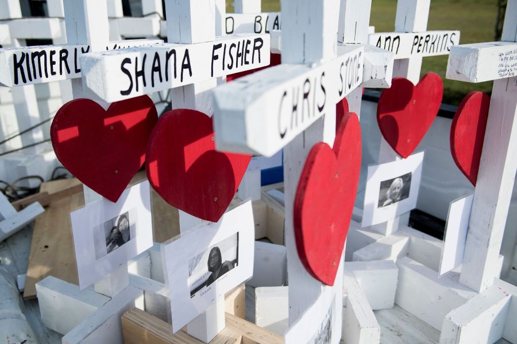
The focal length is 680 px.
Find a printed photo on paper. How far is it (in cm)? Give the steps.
Pixel: (208, 263)
Edge pixels: (170, 319), (251, 206)
Apparent size = sqrt((251 - 170)^2 + (319 - 206)^2) = 139 px
Physical size: about 32.9 cm
Distance from the camera = focal length * physical size / apparent size = 680 * 32.9 / 139 = 160.9 cm
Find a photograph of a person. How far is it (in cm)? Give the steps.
Pixel: (213, 264)
Edge pixels: (189, 286), (238, 239)
Apparent size = sqrt((238 - 189)^2 + (286 - 239)^2) = 68 px
Physical size: about 16.1 cm
Distance from the camera = focal length * physical size / apparent size = 680 * 16.1 / 68 = 161.0 cm
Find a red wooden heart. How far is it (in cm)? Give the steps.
Pixel: (328, 200)
Edge pixels: (314, 276), (345, 114)
Apparent size = sqrt((345 - 314)^2 + (276 - 114)^2) = 165 px
Physical size: about 31.8 cm
Distance from the camera = focal length * physical size / apparent size = 680 * 31.8 / 165 = 131.1 cm
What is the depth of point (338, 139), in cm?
132.5
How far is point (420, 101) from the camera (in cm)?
214.5
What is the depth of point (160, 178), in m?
1.424
